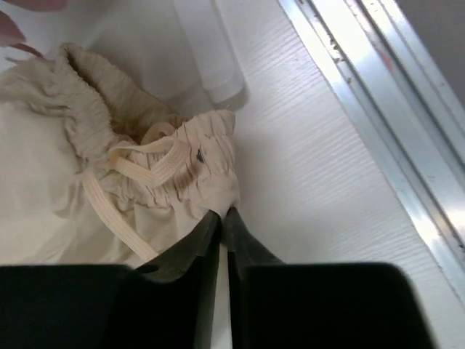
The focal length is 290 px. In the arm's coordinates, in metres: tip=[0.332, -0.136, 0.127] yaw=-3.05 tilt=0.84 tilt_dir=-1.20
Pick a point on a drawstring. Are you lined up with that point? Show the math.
Drawstring: pixel (154, 177)
Where the gripper would land if lowered vertically: (263, 190)
Gap right in the image ≈ -0.041 m
Gap up in the image ≈ 0.018 m
Image right, in the arm's axes = (cos(yaw), sin(yaw)) = (cos(-3.05), sin(-3.05)) = (-0.996, -0.091)
Image up, in the arm's axes = (-sin(yaw), cos(yaw)) = (0.091, -0.996)
Move = gap right · image right + gap up · image up = -0.041 · (-0.996, -0.091) + 0.018 · (0.091, -0.996) = (0.042, -0.014) m
Target = tip + move = (0.332, -0.136) + (0.042, -0.014) = (0.374, -0.150) m
Length of the move = √(0.042² + (-0.014)²) = 0.044 m
Lined up (within 0.02 m)? 0.044 ≥ 0.02, so no
